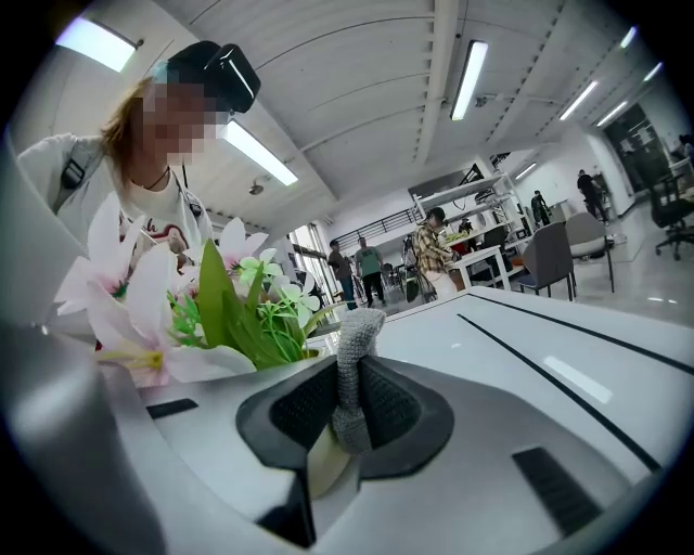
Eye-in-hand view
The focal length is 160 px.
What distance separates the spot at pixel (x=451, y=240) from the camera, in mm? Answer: The spot at pixel (x=451, y=240) is at a depth of 2404 millimetres.
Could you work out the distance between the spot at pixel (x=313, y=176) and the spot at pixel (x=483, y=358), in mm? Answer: The direct distance between the spot at pixel (x=313, y=176) and the spot at pixel (x=483, y=358) works out to 2838 millimetres.
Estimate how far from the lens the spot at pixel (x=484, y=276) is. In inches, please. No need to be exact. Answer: The estimated depth of the spot at pixel (x=484, y=276) from the camera is 78 inches.
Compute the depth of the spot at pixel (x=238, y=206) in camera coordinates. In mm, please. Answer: From the viewpoint of this photo, the spot at pixel (x=238, y=206) is 2466 millimetres away.
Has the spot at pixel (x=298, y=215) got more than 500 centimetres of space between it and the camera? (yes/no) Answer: no
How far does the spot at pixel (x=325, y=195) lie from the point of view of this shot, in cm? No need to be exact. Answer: The spot at pixel (x=325, y=195) sits 333 centimetres from the camera.
